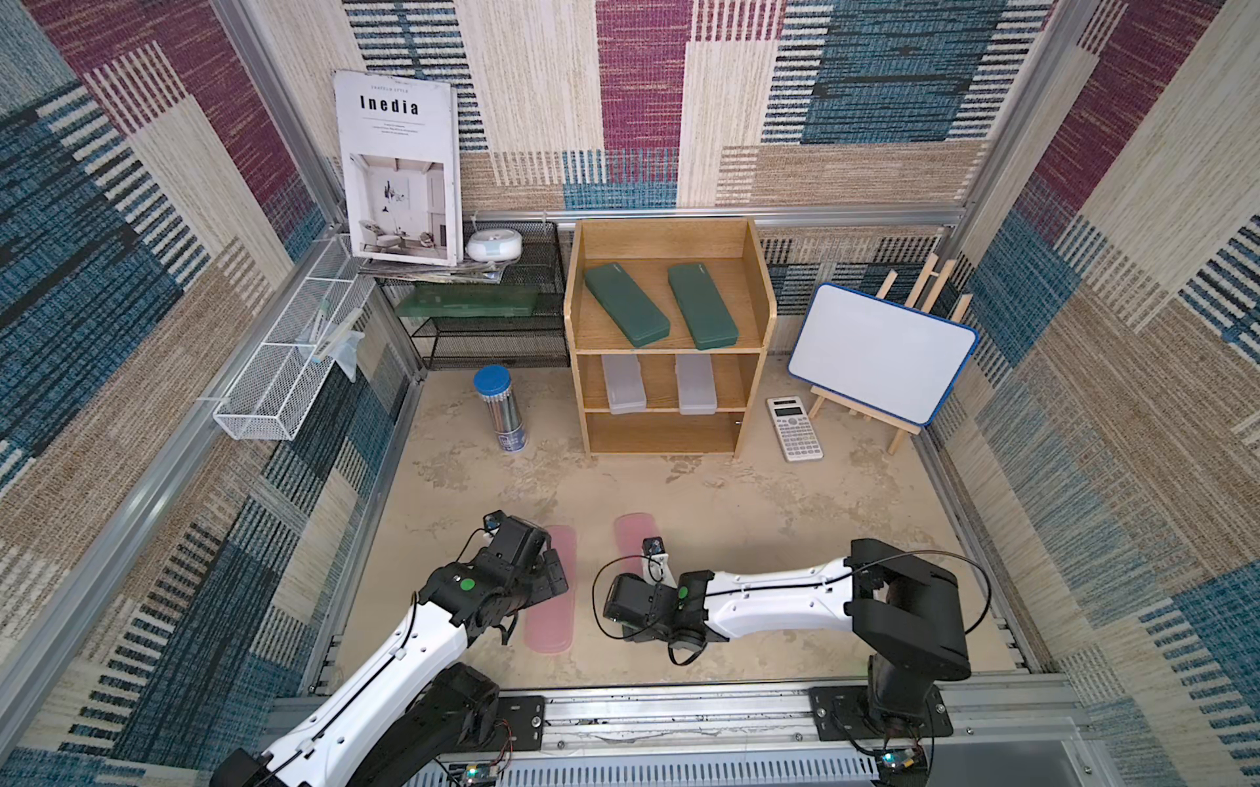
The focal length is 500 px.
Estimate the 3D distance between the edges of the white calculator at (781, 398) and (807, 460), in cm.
16.6
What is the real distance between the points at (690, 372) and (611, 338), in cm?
19.7
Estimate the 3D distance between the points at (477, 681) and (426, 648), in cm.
20.8
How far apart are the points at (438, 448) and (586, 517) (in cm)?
38.2
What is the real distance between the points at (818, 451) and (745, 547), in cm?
27.5
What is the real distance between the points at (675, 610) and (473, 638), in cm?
23.8
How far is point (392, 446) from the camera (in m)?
1.14
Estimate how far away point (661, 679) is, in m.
0.79
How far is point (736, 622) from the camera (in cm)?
55.8
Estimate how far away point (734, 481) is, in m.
1.02
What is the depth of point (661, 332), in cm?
80.7
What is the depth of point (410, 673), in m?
0.48
